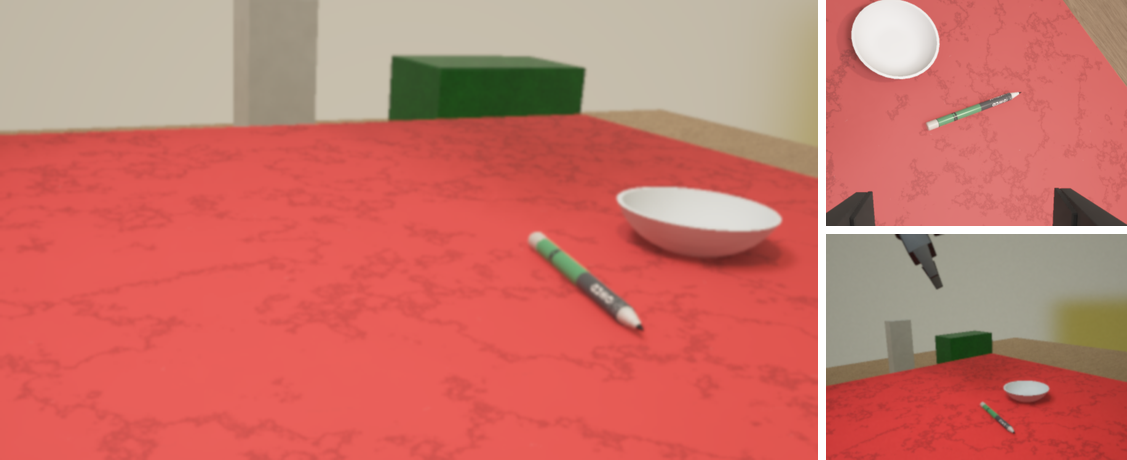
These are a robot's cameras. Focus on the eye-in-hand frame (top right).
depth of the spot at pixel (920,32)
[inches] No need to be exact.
~16 inches
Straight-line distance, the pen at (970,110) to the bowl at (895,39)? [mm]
~132 millimeters
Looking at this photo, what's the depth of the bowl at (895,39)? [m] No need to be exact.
~0.40 meters
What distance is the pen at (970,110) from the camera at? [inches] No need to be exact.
~16 inches
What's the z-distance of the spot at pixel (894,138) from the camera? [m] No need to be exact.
~0.38 meters
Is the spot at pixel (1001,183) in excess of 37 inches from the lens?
no
